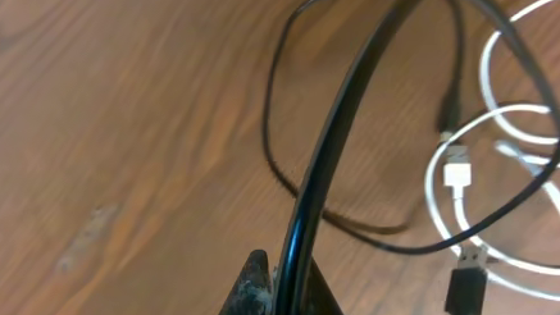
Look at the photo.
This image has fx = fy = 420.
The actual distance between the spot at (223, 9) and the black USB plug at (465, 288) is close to 27.0 centimeters.
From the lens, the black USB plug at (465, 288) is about 25.7 centimeters away.
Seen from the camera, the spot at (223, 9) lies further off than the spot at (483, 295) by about 8.2 centimeters.
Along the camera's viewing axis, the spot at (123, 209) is 34.9 centimeters out.
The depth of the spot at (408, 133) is 28.6 centimeters.
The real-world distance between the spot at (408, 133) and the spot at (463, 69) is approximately 5.6 centimeters.
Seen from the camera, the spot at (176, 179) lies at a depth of 33.7 centimeters.
